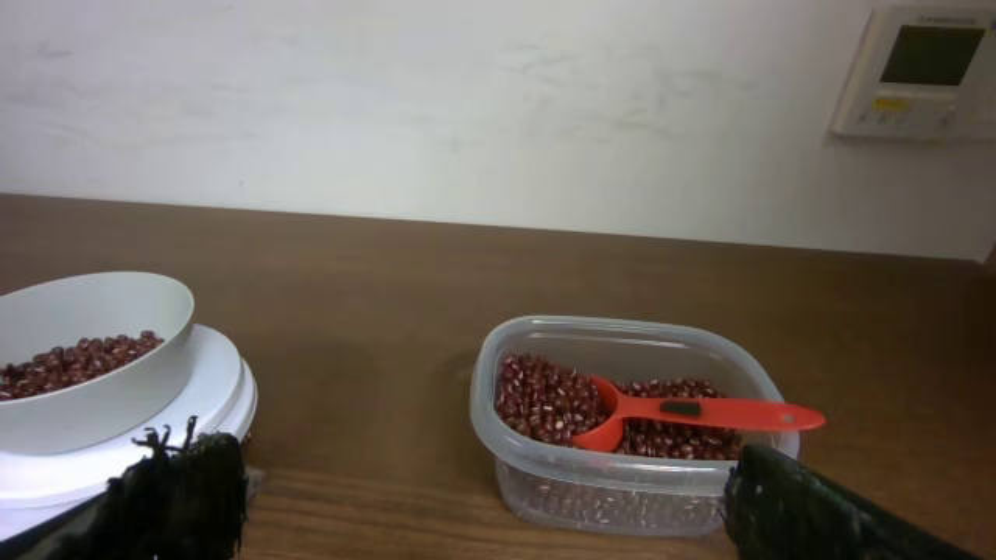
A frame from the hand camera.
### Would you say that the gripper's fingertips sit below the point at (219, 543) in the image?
No

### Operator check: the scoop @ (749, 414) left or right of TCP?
Right

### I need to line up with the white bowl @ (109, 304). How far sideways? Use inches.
9.6 in to the left

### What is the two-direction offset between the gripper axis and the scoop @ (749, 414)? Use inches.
5.0 in to the right / 3.7 in down

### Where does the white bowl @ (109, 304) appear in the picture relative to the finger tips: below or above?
Above

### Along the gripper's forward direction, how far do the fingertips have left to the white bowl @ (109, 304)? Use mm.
Approx. 207 mm

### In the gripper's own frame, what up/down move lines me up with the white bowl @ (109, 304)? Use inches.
2.9 in down

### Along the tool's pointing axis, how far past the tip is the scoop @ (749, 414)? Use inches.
Approx. 5.0 in

